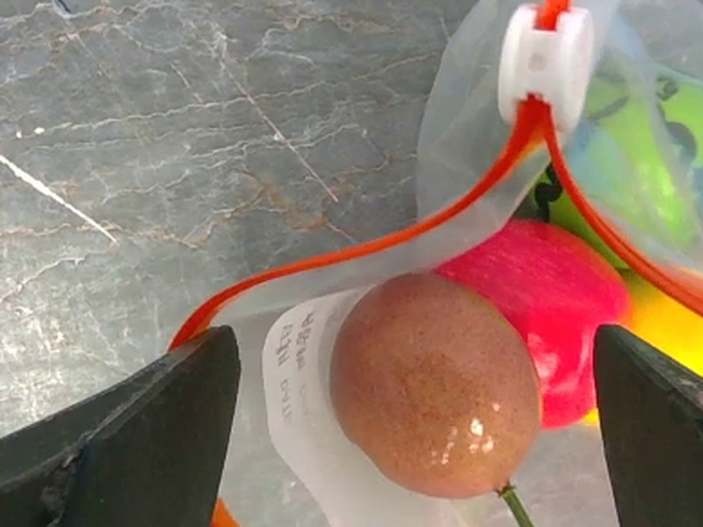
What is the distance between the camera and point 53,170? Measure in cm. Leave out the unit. 27.8
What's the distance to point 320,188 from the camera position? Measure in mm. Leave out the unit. 299
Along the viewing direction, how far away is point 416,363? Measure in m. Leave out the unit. 0.190
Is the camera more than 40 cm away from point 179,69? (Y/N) N.
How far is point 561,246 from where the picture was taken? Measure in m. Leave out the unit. 0.240
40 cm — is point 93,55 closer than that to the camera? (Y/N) Y.
